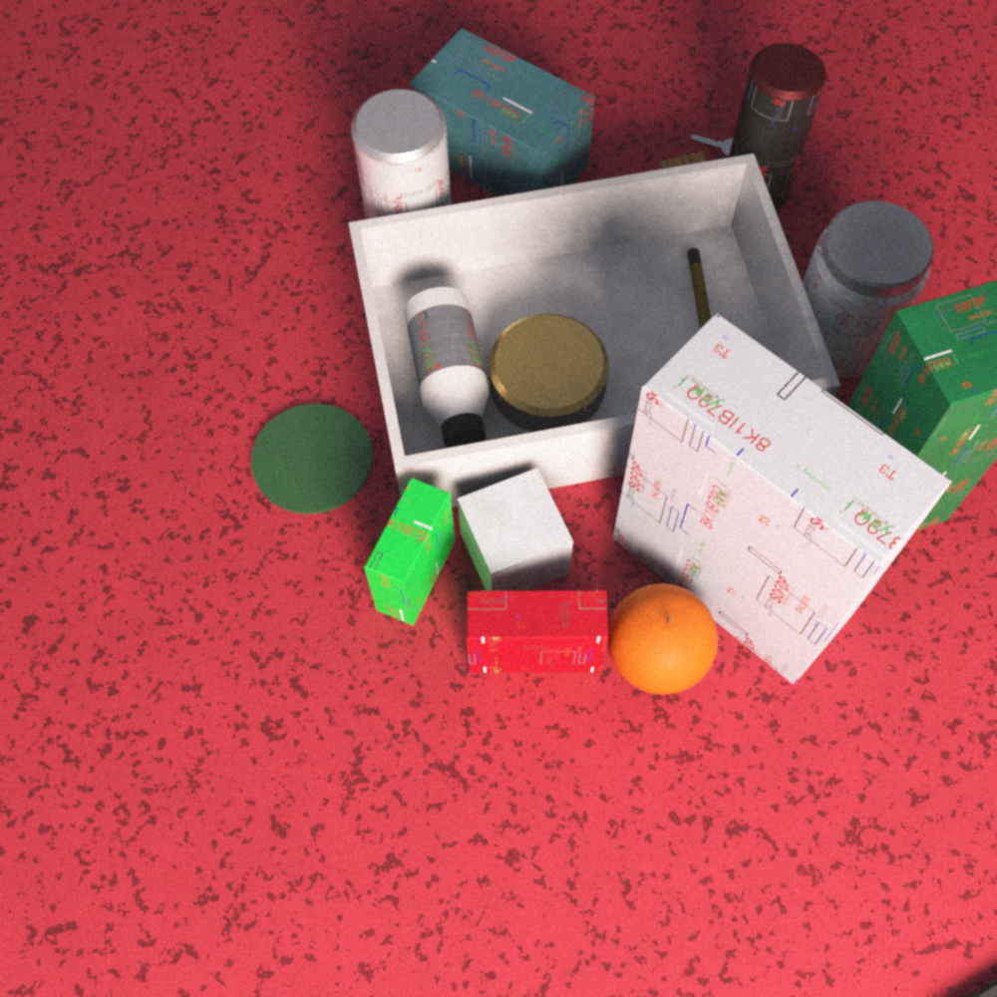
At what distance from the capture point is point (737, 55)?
1.039 meters

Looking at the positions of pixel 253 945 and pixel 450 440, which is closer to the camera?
pixel 253 945

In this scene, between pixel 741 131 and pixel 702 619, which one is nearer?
pixel 702 619

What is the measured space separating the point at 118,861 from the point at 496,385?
0.398 meters

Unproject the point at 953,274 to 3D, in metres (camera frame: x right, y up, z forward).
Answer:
(0.349, 0.172, 0.943)

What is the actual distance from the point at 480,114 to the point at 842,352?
31.9cm

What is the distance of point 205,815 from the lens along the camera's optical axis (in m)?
0.774

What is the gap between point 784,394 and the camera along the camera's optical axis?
66.0cm

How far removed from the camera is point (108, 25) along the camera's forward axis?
1060 mm

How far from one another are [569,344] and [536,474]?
11.7 centimetres

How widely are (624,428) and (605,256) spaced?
7.84 inches

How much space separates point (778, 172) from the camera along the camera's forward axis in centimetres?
91.8

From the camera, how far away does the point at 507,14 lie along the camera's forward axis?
3.482 ft

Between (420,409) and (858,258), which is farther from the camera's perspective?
(420,409)

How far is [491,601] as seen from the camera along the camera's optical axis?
0.757 meters

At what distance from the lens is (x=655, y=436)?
27.32 inches

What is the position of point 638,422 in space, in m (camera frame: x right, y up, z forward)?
(0.079, 0.043, 0.697)
